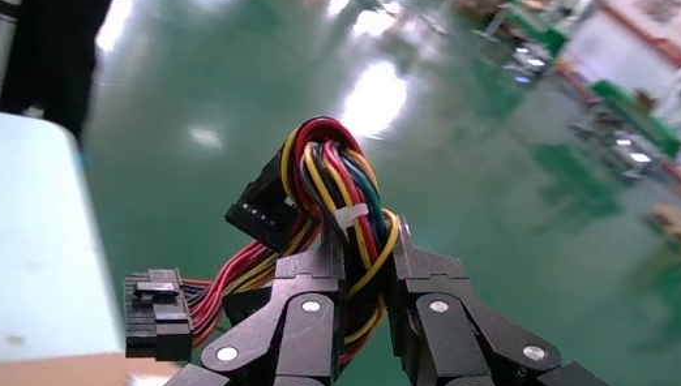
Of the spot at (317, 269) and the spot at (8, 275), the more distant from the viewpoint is the spot at (8, 275).
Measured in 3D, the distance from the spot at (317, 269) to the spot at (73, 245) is 30 in.
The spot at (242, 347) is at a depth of 4 in.
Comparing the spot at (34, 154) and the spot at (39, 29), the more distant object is the spot at (39, 29).
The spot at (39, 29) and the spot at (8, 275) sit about 21 in from each other.
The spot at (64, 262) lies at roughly 30 in from the camera.
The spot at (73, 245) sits 31 in from the camera.
